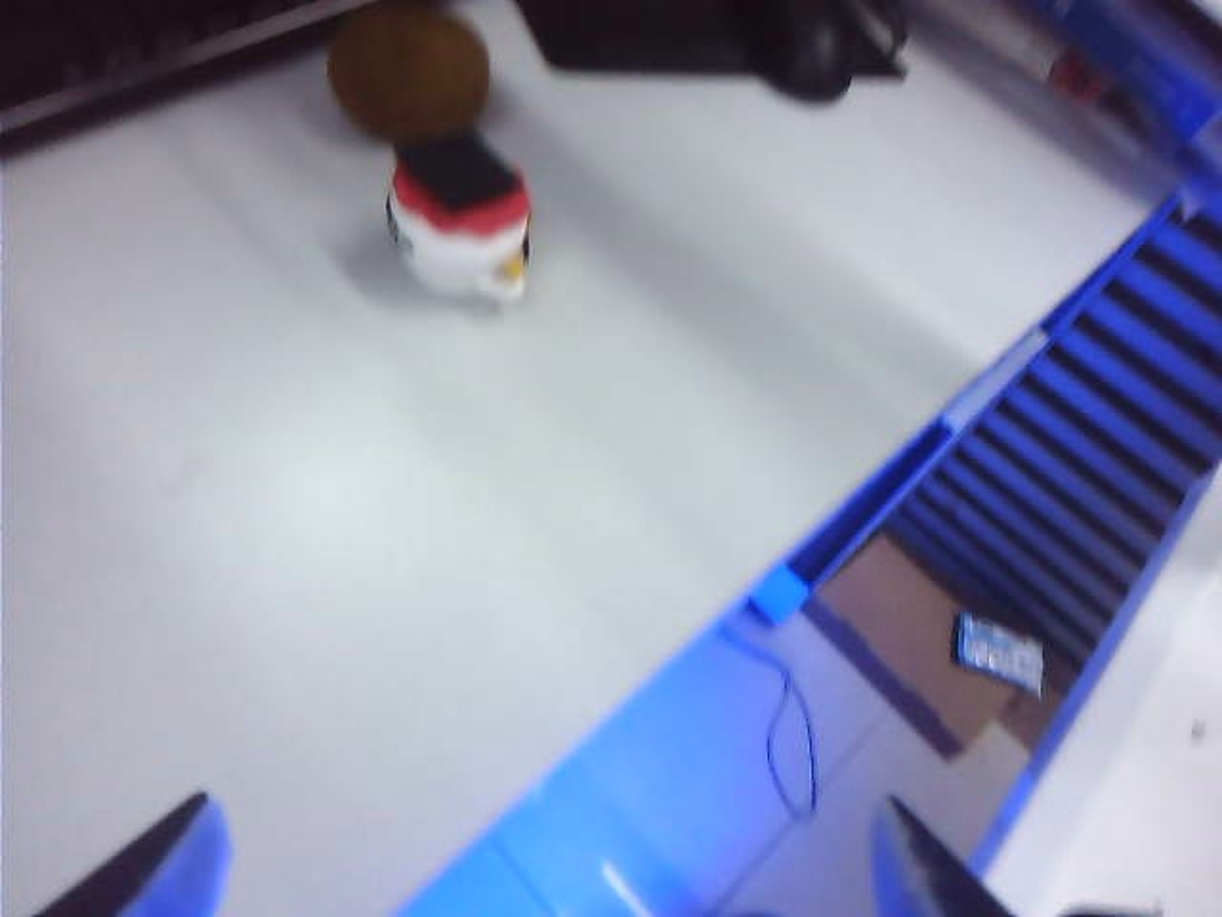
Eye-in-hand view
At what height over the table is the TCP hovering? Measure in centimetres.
The drop is 15.7 centimeters.
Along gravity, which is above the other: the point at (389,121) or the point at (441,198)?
The point at (441,198) is higher.
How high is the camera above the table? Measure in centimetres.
It's 25.5 centimeters up.
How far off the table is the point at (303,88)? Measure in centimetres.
It's 0.0 centimeters up.
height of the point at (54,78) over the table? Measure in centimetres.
Its height is 2.6 centimeters.
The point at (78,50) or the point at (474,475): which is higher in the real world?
The point at (78,50) is higher.
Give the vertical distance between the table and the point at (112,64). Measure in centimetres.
It's 2.5 centimeters up.
